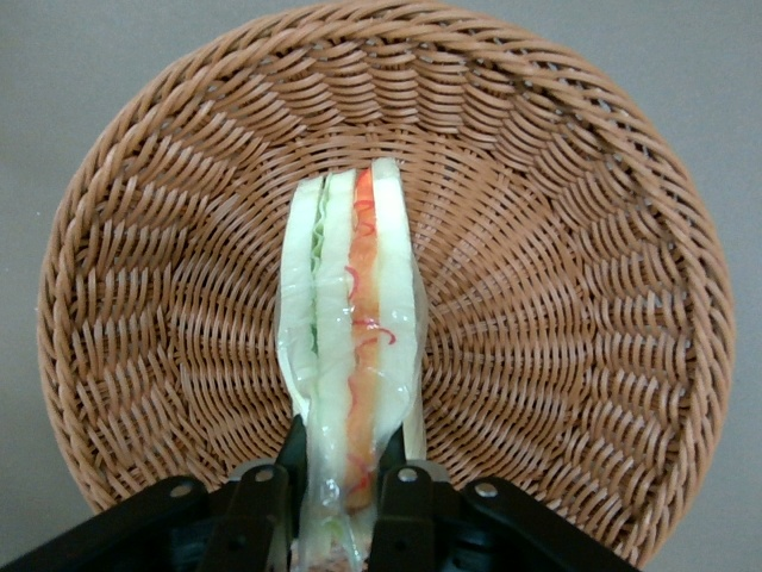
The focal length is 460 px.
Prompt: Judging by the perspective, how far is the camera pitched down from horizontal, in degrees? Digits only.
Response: 81

